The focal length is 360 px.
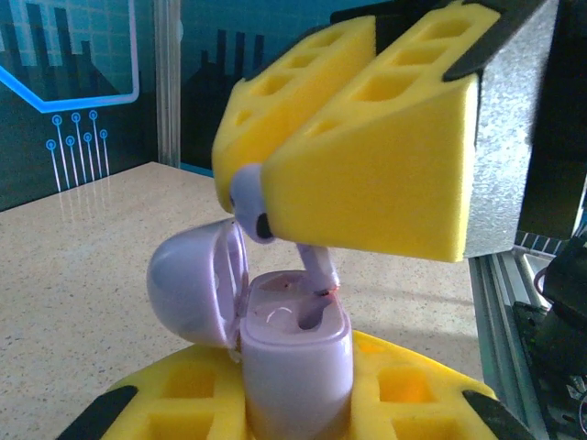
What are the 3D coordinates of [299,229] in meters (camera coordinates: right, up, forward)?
(0.001, -0.002, 0.064)

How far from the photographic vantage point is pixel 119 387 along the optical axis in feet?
0.202

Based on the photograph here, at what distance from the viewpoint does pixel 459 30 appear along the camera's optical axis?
0.246 ft

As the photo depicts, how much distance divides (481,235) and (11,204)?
695 mm

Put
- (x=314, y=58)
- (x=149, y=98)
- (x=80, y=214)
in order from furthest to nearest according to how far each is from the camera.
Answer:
(x=149, y=98) → (x=80, y=214) → (x=314, y=58)

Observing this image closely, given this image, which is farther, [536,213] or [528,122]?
[536,213]

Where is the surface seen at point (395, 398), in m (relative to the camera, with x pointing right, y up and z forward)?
(0.020, -0.034, 0.068)

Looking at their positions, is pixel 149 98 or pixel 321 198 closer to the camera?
pixel 321 198

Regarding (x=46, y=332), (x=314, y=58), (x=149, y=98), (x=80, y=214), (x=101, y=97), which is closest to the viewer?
(x=314, y=58)

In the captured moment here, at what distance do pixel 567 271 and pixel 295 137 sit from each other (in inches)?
15.60

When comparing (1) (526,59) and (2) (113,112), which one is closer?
(1) (526,59)

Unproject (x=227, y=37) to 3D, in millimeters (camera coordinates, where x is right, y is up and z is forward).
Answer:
(-136, 375, 729)

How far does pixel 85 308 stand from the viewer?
0.392 metres

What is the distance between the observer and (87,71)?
2.068ft

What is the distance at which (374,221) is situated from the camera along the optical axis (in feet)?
0.208

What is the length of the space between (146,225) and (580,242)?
565mm

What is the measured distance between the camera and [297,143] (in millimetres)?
61

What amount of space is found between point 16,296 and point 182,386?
1.438ft

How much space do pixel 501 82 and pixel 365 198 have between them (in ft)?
0.102

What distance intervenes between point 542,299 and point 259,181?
1.985 feet

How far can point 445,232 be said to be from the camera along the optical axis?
6.4 centimetres

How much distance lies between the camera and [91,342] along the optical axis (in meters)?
0.351

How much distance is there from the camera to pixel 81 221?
0.557 meters
